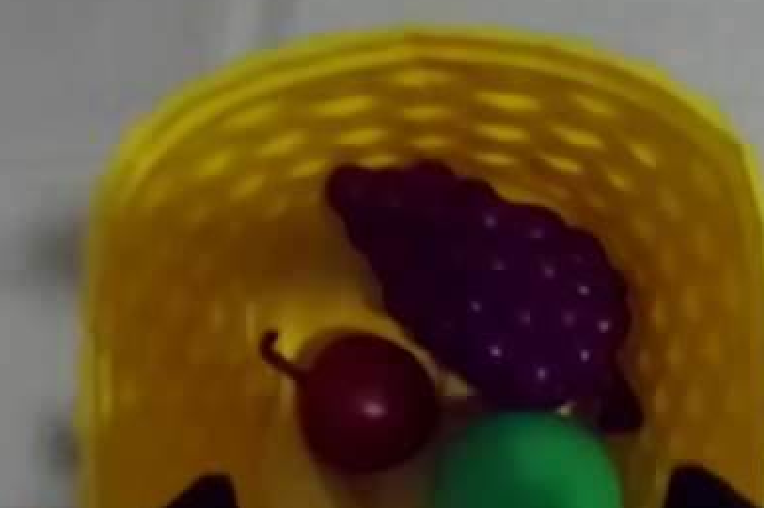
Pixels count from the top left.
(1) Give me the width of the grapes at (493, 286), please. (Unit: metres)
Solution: around 0.066 metres
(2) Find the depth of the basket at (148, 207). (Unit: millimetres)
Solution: around 223 millimetres
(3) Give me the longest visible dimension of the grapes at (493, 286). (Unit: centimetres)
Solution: around 13.0 centimetres
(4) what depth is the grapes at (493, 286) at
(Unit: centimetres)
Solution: around 25.7 centimetres
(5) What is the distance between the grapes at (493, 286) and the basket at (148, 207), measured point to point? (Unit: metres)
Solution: around 0.116 metres
